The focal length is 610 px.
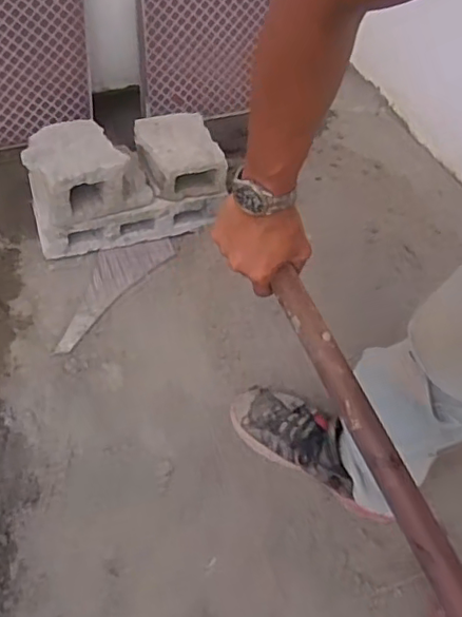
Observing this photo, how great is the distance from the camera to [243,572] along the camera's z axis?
994 millimetres

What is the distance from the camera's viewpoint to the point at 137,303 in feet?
3.947

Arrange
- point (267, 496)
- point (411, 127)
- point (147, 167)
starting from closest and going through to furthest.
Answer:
1. point (267, 496)
2. point (147, 167)
3. point (411, 127)

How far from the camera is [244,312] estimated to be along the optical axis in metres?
1.220

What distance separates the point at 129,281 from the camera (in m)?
1.223

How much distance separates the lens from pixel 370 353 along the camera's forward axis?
942 millimetres

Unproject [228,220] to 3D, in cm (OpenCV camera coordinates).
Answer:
(-0.5, -9.5, 64.9)

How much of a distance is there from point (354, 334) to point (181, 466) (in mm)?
368

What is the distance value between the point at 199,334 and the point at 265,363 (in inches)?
5.04

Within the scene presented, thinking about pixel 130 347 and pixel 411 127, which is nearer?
pixel 130 347

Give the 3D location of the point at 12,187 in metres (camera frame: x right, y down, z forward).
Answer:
(-0.481, -0.264, 1.273)

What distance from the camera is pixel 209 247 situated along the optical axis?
4.254ft

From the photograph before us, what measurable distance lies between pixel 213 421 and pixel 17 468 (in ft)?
1.078

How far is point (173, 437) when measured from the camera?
1077mm

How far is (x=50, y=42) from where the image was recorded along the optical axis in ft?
3.962

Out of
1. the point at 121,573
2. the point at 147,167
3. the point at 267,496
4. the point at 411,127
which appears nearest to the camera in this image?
the point at 121,573

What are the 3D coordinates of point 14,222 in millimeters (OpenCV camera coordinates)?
(-459, -181, 1239)

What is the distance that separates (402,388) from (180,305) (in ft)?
1.498

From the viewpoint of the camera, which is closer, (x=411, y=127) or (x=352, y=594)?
(x=352, y=594)

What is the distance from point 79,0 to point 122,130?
371 mm

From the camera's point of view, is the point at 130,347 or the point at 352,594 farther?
the point at 130,347

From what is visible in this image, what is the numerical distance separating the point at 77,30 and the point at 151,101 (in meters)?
0.254

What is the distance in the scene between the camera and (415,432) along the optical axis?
0.882m
